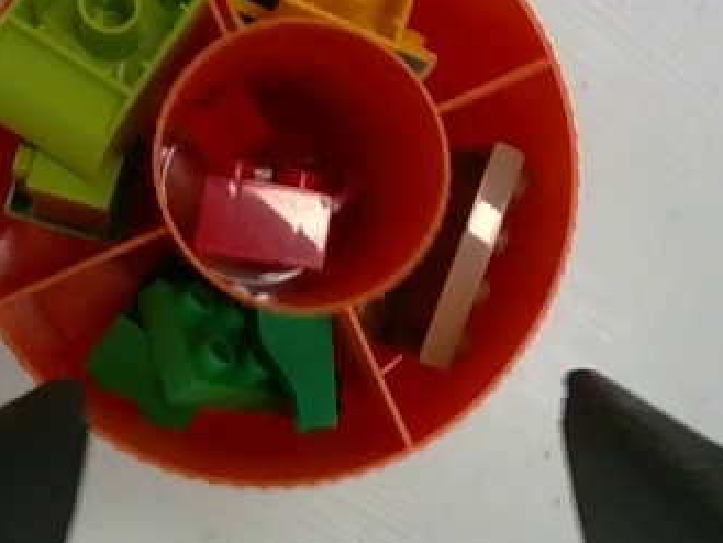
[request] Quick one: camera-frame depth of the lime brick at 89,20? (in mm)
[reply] 180 mm.
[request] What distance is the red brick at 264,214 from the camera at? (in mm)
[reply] 201 mm.
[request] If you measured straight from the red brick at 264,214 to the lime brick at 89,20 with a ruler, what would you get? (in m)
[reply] 0.056 m.
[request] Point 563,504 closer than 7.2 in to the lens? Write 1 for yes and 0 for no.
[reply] 0
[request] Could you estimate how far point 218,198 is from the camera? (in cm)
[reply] 19.8 cm.
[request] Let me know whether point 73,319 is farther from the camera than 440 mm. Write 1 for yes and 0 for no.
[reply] 0
